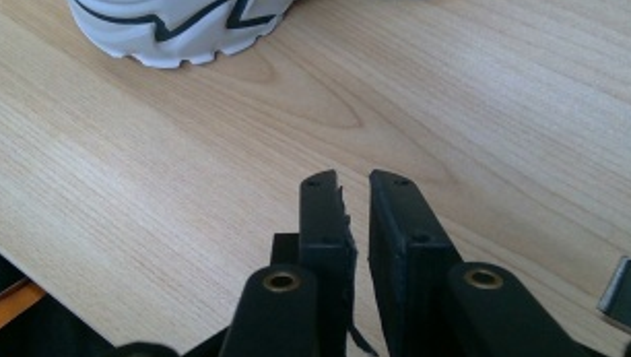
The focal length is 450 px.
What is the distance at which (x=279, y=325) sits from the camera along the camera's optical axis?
61mm

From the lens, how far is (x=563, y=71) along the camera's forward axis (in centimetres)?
16.2

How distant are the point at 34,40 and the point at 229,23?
9.7 cm

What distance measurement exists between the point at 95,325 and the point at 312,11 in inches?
5.85

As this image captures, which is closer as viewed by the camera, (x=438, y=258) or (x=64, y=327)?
(x=438, y=258)

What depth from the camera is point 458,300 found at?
0.07 meters

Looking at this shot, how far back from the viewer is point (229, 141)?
0.18 m

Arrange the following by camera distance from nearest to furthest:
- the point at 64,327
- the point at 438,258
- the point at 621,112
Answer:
1. the point at 438,258
2. the point at 621,112
3. the point at 64,327

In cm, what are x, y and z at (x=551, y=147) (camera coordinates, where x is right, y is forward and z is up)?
(8.4, 15.9, 1.1)

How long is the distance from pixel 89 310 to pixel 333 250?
0.14 metres

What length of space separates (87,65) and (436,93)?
0.14m

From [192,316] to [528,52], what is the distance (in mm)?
159

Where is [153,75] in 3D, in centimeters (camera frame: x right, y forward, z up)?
(-6.7, 18.5, 4.3)

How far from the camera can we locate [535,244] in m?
0.15

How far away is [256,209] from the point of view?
0.558 ft

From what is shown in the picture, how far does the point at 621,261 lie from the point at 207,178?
0.15m

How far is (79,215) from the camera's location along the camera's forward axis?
0.18 meters

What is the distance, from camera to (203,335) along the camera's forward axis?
165 millimetres

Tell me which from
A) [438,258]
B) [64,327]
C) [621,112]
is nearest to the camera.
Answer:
[438,258]

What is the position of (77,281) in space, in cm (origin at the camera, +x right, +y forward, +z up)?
(-9.3, 17.5, -4.0)

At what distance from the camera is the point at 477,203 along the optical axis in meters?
0.16
